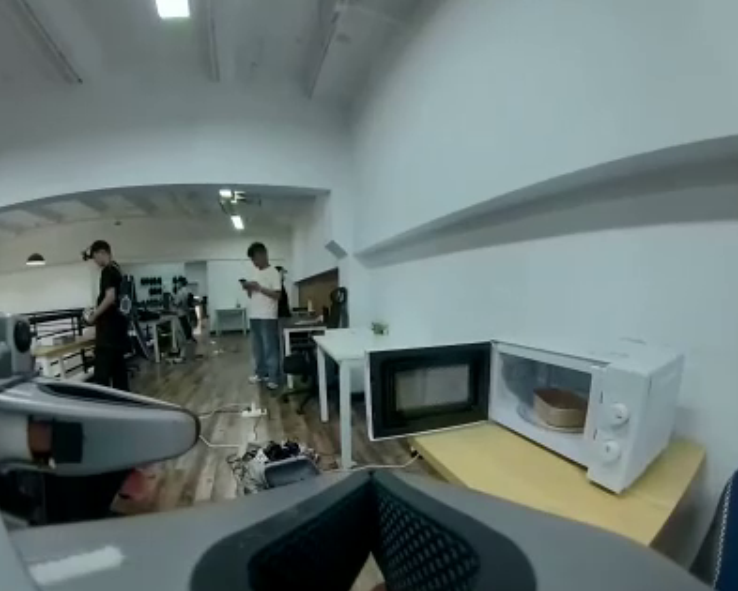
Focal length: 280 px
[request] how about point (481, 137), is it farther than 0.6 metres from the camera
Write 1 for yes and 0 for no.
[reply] 1
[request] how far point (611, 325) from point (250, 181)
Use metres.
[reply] 2.81
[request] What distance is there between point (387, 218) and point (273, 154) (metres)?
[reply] 1.45
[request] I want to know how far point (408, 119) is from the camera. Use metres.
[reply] 1.66
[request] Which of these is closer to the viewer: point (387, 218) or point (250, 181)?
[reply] point (387, 218)
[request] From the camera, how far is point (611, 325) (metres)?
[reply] 0.72
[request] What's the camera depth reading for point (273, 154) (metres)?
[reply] 2.57
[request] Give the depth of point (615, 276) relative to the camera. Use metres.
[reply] 0.72
